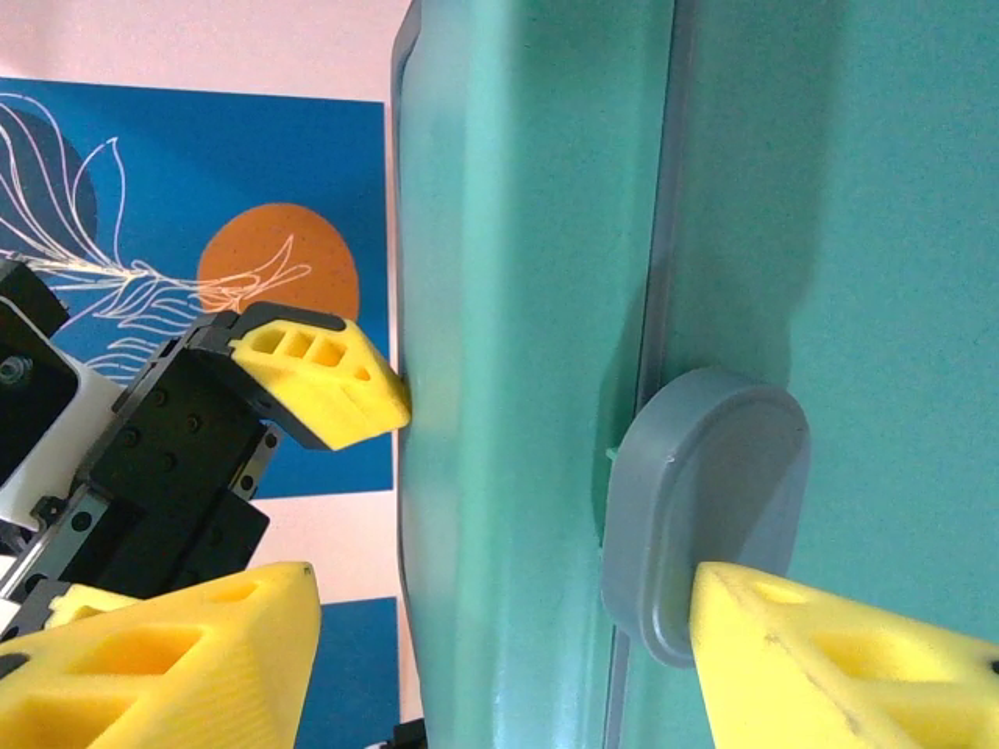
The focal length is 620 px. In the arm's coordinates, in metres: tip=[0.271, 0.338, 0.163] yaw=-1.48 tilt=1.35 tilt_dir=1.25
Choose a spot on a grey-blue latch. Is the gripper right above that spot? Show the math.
Grey-blue latch: at (709, 475)
Spot straight below the gripper: (605, 584)
Gap right in the picture ≈ 0.011 m
Gap up in the picture ≈ 0.019 m
Picture right, in the arm's axes = (cos(yaw), sin(yaw)) = (cos(-1.48), sin(-1.48)) = (0.091, -0.996)
Picture up, in the arm's axes = (-sin(yaw), cos(yaw)) = (0.996, 0.091)
Move = gap right × picture right + gap up × picture up = 0.011 × (0.091, -0.996) + 0.019 × (0.996, 0.091) = (0.020, -0.009) m
Goal = tip + move = (0.271, 0.338) + (0.020, -0.009) = (0.291, 0.329) m
Distance to move = √(0.020² + (-0.009)²) = 0.022 m
Lined up (within 0.02 m)? 0.022 ≥ 0.02, so no
